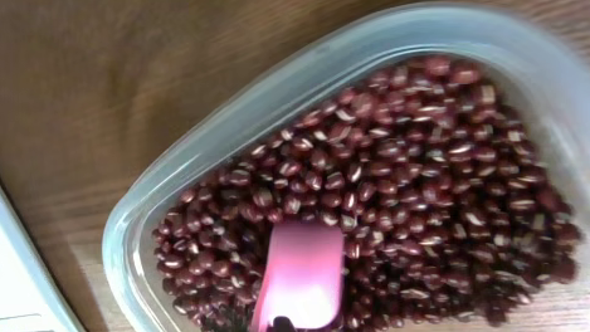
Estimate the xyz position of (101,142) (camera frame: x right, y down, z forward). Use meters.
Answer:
(-0.109, -0.013, 0.223)

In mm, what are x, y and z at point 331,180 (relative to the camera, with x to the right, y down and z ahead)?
(12, 5, 143)

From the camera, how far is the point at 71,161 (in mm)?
235

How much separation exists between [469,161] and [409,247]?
3.6 centimetres

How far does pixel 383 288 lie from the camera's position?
0.158 metres

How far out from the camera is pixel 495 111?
12.5cm

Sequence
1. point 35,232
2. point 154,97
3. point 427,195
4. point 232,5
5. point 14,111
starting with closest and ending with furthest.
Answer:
point 427,195
point 232,5
point 154,97
point 14,111
point 35,232

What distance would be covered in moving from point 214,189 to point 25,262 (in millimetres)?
190

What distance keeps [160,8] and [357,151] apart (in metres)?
0.117

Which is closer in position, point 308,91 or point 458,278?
point 308,91

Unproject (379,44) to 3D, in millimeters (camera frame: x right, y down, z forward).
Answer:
(19, -27, 96)

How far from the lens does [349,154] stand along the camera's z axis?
141 mm

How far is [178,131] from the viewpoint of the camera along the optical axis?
20.6cm

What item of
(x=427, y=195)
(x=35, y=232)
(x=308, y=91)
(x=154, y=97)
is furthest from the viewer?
(x=35, y=232)

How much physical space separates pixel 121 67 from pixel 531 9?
0.178 m

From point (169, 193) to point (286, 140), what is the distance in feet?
0.143

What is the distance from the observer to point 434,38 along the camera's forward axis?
0.093m

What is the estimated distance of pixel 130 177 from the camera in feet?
0.738

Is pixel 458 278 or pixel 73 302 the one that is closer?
pixel 458 278

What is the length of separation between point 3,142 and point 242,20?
18.5 centimetres

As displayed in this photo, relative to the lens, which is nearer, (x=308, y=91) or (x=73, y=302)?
(x=308, y=91)

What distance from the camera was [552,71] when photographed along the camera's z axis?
8.7 cm

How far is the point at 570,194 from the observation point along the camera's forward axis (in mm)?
128
